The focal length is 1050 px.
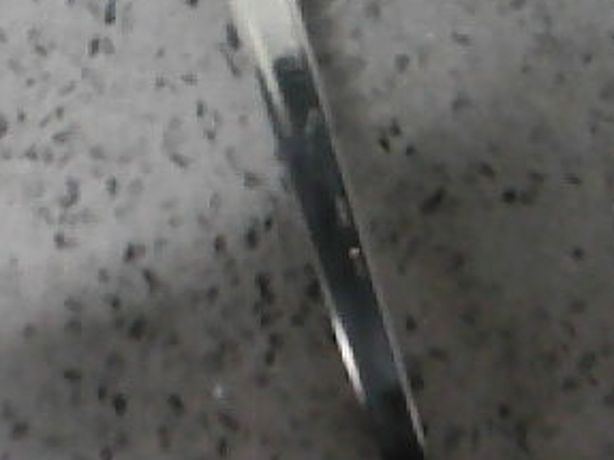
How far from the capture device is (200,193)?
0.13m

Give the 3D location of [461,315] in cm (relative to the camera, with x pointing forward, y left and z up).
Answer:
(13.6, -2.0, -1.1)

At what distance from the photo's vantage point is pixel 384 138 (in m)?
0.13

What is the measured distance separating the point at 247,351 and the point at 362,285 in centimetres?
1.7

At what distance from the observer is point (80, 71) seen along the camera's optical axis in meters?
0.13

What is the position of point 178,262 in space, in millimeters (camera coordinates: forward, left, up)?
(135, 16, -4)

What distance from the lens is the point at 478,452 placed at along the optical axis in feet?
0.45

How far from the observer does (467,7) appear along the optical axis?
13.4 cm

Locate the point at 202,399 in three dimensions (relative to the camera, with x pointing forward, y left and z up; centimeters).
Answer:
(13.6, 1.4, -2.2)

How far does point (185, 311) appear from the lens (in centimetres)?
13.5

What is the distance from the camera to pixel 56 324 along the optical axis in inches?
5.32

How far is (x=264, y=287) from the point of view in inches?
5.32

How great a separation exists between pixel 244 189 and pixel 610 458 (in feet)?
0.20

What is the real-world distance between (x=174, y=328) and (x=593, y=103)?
0.06m

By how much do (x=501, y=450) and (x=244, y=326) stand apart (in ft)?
0.12

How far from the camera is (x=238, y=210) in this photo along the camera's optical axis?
0.14 metres

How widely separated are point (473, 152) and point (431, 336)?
0.080 feet

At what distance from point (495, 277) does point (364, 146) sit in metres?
0.02
